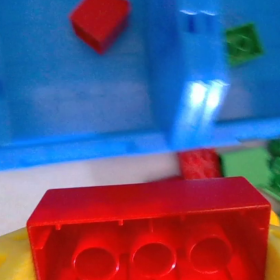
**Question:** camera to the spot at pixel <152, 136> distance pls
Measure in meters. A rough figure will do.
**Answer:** 0.19 meters

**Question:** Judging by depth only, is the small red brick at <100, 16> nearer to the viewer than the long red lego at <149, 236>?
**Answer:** No

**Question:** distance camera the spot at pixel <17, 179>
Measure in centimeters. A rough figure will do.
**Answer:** 23 centimeters

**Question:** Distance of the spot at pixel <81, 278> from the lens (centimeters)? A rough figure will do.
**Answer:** 7 centimeters

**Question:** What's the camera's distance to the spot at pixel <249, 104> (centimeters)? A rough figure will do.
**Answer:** 25 centimeters

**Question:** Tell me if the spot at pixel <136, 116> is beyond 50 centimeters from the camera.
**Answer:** No

